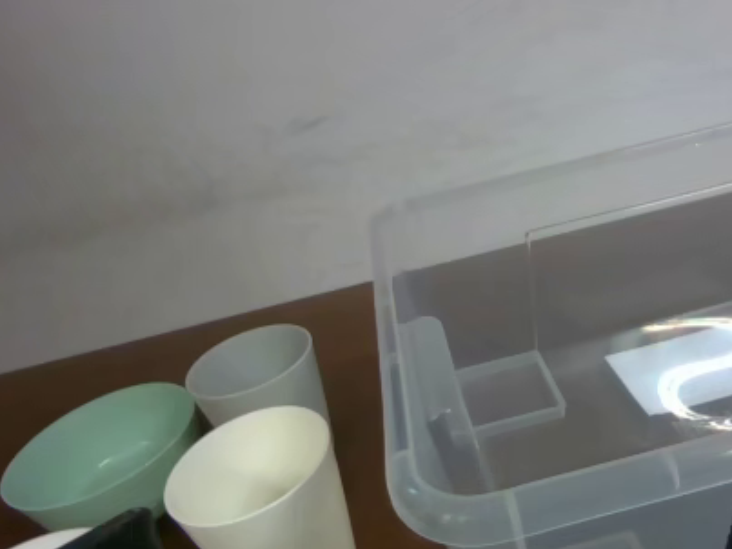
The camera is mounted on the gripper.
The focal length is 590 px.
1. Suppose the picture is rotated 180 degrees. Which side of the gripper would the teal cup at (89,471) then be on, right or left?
Right
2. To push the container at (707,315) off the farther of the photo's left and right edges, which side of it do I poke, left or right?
Right
